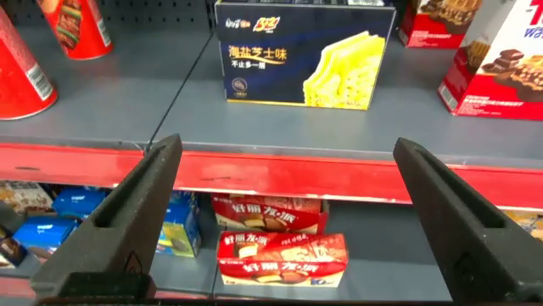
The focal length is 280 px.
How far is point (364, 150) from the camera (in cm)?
27.1
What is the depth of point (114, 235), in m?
0.072
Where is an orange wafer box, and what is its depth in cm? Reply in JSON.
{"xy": [263, 258], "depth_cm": 50.9}
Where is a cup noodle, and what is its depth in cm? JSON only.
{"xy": [490, 87], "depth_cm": 28.1}
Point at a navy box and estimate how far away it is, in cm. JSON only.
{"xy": [302, 47], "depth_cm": 27.1}
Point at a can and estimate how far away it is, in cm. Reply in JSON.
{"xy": [74, 18], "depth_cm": 37.2}
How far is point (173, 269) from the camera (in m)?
0.610
